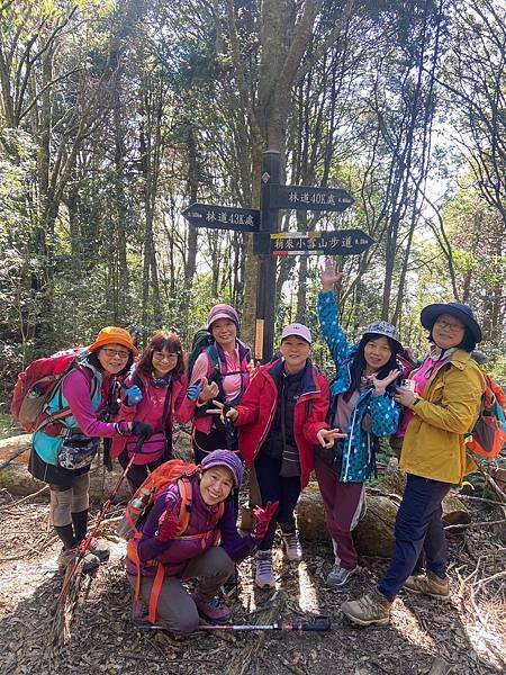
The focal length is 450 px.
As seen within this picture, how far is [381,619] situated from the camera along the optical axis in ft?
9.73

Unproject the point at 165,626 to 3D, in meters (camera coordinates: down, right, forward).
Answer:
(1.76, -0.53, 2.75)

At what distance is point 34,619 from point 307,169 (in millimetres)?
11342

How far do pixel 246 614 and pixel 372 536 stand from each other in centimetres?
120

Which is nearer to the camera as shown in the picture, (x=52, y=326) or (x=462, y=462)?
(x=462, y=462)

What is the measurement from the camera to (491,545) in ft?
13.2

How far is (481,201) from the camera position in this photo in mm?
15539

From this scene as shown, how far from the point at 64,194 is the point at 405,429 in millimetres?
12802

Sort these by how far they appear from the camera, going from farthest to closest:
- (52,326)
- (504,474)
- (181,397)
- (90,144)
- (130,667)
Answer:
(90,144)
(52,326)
(504,474)
(181,397)
(130,667)

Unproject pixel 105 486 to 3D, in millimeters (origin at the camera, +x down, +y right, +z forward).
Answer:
(1555, -1544, 4699)

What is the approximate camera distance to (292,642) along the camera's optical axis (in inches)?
112

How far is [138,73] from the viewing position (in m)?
12.8

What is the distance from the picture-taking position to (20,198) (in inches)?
380

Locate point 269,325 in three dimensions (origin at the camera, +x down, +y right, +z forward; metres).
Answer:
(-0.11, 0.15, 4.09)

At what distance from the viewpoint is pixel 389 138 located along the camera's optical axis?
12672mm

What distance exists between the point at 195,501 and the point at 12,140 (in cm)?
938

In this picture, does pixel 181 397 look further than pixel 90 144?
No

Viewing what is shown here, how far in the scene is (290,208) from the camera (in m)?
3.84

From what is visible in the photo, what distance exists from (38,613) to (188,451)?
8.04 ft

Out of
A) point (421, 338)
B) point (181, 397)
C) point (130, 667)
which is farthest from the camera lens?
point (421, 338)

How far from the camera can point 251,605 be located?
3.15 m

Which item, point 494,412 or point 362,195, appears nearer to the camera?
point 494,412

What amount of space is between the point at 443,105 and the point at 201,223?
1093cm
